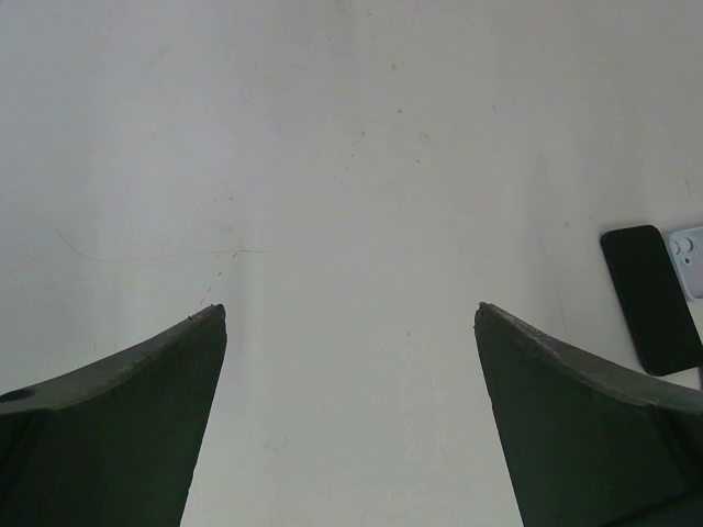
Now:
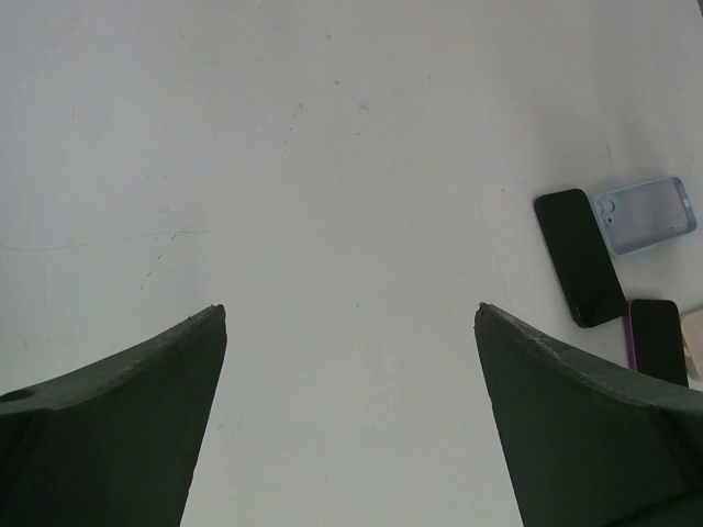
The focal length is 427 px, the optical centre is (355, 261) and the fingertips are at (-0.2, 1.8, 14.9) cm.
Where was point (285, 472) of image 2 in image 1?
[324, 498]
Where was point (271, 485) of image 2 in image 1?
[310, 510]
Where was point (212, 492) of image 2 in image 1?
[251, 510]
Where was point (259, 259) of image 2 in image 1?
[311, 280]
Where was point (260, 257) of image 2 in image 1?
[312, 278]
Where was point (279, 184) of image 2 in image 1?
[336, 209]
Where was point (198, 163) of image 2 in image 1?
[261, 185]
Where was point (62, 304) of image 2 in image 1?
[128, 313]
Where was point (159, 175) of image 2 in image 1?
[225, 196]
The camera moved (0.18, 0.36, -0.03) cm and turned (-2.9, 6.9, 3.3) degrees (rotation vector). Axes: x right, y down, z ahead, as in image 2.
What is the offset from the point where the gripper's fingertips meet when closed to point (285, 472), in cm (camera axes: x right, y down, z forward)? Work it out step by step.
In image 1: (324, 498)
Lens distortion: small
Corrected for the turn = (324, 498) rotated by (2.9, -6.9, -3.3) degrees = (286, 476)
Disparity in y = 476 - 472 = 4 px, too small to triangulate
Estimated depth ≈ 32.8 cm
Right of the camera ≈ -5.5 cm
Down from the camera ≈ 16.5 cm
From the fingertips = (right, down, depth) - fingertips = (-5.5, 16.5, 32.8) - (-0.2, 1.8, 14.9) = (-5.3, 14.7, 17.9) cm
Would closing now pinch that exact spot? no
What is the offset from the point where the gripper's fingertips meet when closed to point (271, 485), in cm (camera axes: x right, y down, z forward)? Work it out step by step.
In image 1: (310, 510)
Lens distortion: small
Corrected for the turn = (310, 510) rotated by (2.9, -6.9, -3.3) degrees = (273, 490)
Disparity in y = 490 - 485 = 5 px, too small to triangulate
Estimated depth ≈ 32.3 cm
Right of the camera ≈ -6.4 cm
Down from the camera ≈ 17.3 cm
From the fingertips = (right, down, depth) - fingertips = (-6.4, 17.3, 32.3) - (-0.2, 1.8, 14.9) = (-6.2, 15.5, 17.4) cm
Would closing now pinch that exact spot? no
